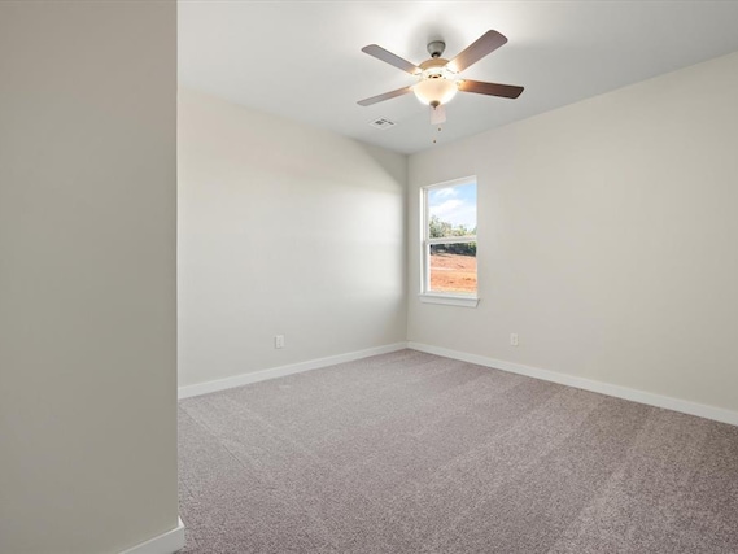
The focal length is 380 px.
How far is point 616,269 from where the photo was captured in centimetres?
306

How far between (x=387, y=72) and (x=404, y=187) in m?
2.13

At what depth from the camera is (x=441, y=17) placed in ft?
7.17

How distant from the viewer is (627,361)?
3.01m

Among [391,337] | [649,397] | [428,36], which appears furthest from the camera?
[391,337]

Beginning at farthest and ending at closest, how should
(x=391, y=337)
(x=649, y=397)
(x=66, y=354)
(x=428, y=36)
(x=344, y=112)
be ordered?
1. (x=391, y=337)
2. (x=344, y=112)
3. (x=649, y=397)
4. (x=428, y=36)
5. (x=66, y=354)

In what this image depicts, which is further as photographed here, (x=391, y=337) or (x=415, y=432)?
(x=391, y=337)

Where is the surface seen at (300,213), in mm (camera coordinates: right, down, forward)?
(-699, -654, 3906)

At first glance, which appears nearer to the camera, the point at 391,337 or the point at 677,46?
the point at 677,46

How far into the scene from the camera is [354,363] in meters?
4.18

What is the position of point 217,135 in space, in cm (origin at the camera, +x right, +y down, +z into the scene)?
(-132, -123, 334)

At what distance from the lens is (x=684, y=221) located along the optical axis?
2699mm

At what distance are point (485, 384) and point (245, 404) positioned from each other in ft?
6.82

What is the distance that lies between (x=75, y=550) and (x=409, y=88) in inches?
109

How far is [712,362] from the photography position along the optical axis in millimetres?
2582

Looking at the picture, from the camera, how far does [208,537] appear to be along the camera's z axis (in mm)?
1565

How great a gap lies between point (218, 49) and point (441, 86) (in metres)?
1.51

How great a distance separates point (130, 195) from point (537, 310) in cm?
340

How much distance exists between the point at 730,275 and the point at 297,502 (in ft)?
10.2

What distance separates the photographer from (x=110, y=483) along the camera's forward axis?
139 centimetres

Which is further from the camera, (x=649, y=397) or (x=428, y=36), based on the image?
(x=649, y=397)

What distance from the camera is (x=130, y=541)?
4.67 ft

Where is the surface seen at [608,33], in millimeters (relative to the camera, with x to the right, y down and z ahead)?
(1496, -1517, 2279)
